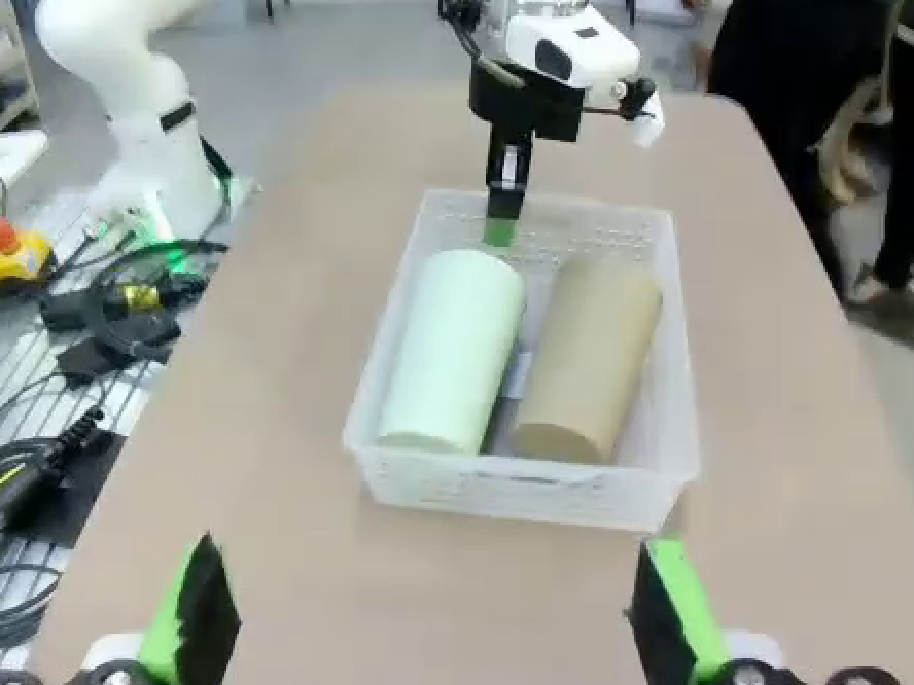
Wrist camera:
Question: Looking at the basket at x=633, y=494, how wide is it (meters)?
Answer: ~0.211 meters

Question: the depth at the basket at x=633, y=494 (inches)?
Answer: ~16.8 inches

